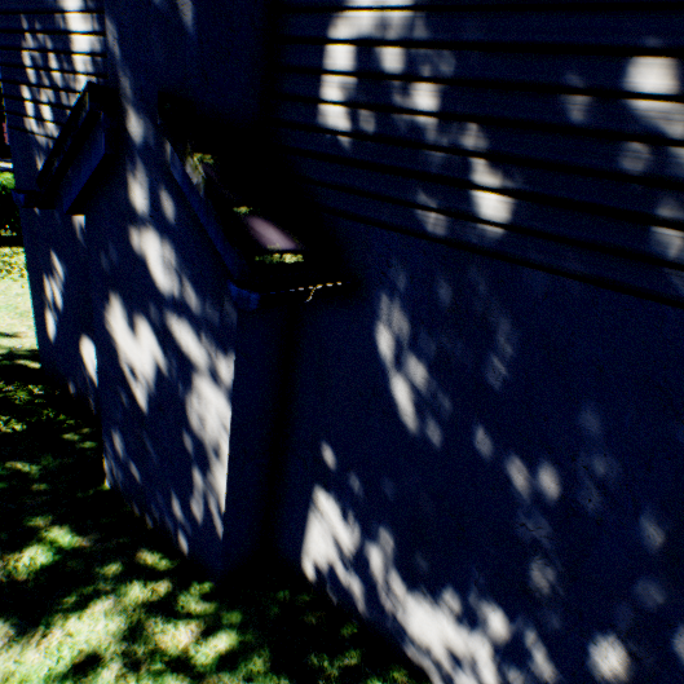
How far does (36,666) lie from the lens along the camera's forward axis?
315 cm

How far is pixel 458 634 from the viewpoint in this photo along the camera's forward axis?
10.1 feet

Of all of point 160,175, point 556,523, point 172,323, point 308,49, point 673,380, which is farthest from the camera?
point 172,323

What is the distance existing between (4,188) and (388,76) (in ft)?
50.4

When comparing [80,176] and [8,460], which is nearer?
[80,176]

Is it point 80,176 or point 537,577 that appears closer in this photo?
point 537,577

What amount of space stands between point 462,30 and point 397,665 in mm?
4666

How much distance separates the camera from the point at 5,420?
5.64 meters

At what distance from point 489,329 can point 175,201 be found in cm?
234

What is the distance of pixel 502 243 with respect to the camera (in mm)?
2356

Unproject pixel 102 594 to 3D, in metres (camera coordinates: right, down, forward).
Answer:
(-2.13, 2.28, 3.73)

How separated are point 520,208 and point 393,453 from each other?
6.20 feet

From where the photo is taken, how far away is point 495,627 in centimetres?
285

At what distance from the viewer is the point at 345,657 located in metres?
3.46

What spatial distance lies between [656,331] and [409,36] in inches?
83.6

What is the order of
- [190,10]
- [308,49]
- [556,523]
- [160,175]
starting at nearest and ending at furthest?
1. [556,523]
2. [190,10]
3. [308,49]
4. [160,175]

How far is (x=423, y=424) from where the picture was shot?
2898 mm

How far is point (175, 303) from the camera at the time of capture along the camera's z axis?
334cm

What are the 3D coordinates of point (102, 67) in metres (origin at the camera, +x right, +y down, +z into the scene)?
(-2.26, -2.59, 4.29)

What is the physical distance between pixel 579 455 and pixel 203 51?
10.9 feet

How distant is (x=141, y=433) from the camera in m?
4.15

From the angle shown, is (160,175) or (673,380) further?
(160,175)

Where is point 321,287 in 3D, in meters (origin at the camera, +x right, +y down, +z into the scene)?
(-0.12, -0.33, 2.63)
